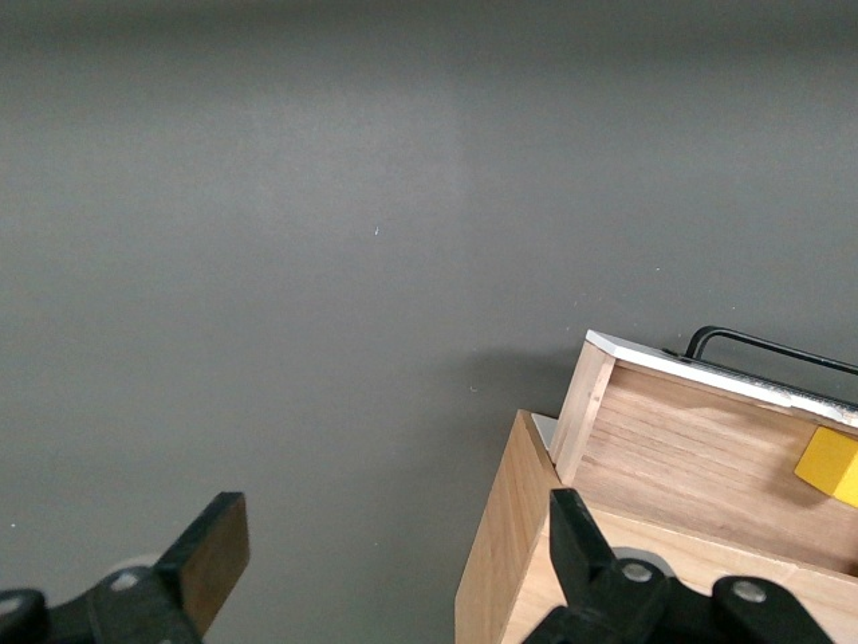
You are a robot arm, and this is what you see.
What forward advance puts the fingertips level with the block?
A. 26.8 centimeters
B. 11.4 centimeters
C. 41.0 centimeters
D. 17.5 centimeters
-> A.
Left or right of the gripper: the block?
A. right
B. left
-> A.
